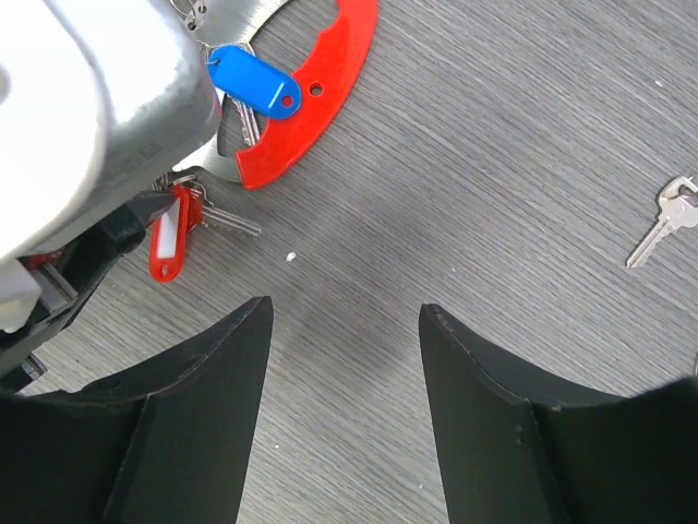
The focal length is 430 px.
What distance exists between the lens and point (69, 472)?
0.050 metres

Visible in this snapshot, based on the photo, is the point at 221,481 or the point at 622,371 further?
the point at 622,371

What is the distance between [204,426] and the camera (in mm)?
85

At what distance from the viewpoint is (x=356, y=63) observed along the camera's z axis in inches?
8.25

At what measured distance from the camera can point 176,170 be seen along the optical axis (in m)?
0.213

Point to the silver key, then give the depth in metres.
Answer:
(664, 224), 0.214 metres

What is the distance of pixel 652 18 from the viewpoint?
0.213 m

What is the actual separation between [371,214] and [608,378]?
0.146 meters

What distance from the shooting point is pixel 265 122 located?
214 millimetres

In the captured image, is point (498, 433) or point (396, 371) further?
point (396, 371)

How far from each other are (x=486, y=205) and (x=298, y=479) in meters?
0.168

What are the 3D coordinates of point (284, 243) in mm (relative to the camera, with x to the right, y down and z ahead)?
(-33, -9, 215)

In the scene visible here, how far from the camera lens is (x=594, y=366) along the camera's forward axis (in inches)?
8.43

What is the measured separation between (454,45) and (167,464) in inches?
8.62

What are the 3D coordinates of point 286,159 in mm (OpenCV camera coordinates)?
(-31, -50, 209)

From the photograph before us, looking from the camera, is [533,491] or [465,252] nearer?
[533,491]

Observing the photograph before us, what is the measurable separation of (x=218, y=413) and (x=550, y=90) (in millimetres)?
213

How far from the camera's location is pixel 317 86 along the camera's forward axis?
21.1cm
